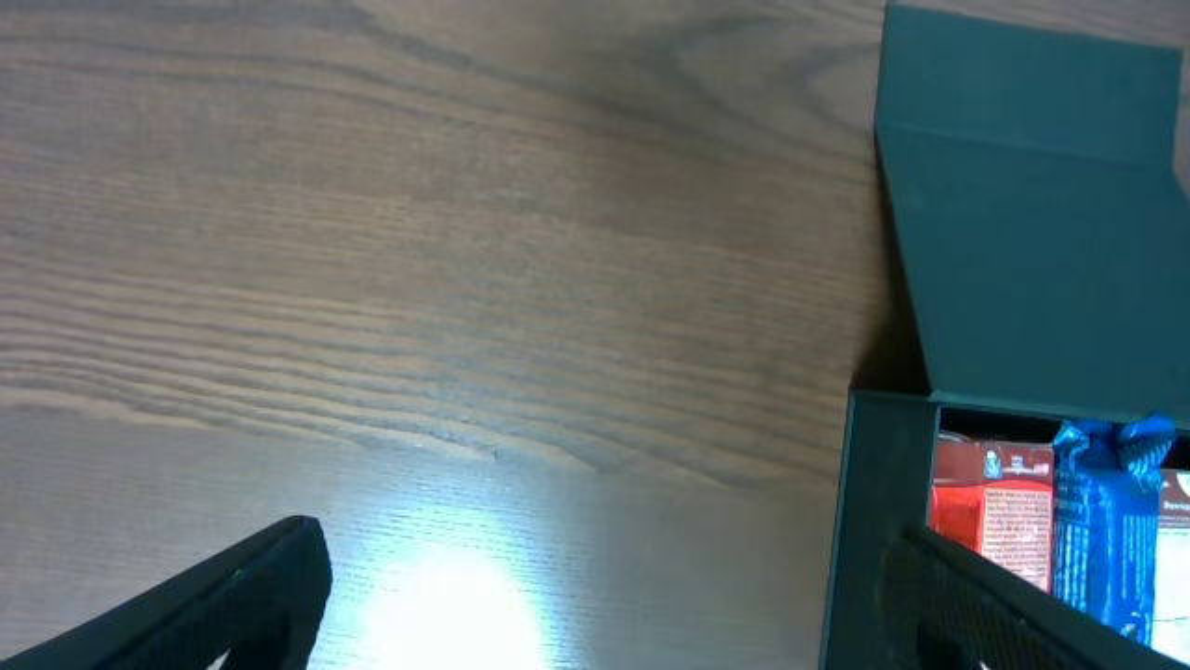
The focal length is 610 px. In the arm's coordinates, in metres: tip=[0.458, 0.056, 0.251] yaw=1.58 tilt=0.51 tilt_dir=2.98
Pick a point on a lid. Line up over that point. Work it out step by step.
Lid: at (1027, 114)
Going straight down, the gripper lands at: (556, 416)
Gap right in the picture ≈ 0.295 m
Gap up in the picture ≈ 0.191 m
Picture right, in the arm's axes = (cos(yaw), sin(yaw)) = (cos(1.58), sin(1.58)) = (-0.009, 1.000)
Picture up, in the arm's axes = (-sin(yaw), cos(yaw)) = (-1.000, -0.009)
Move = gap right · picture right + gap up · picture up = 0.295 · (-0.009, 1.000) + 0.191 · (-1.000, -0.009) = (-0.194, 0.293) m
New position = tip + move = (0.458, 0.056) + (-0.194, 0.293) = (0.264, 0.349) m
Length of the move = √((-0.194)² + 0.293²) = 0.351 m
Lined up already (within 0.02 m)? 0.351 ≥ 0.02, so no
